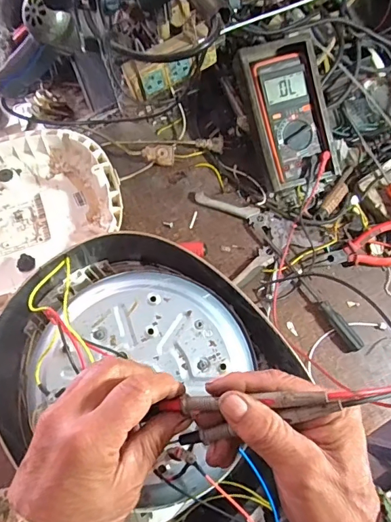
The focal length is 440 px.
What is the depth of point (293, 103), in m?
0.615
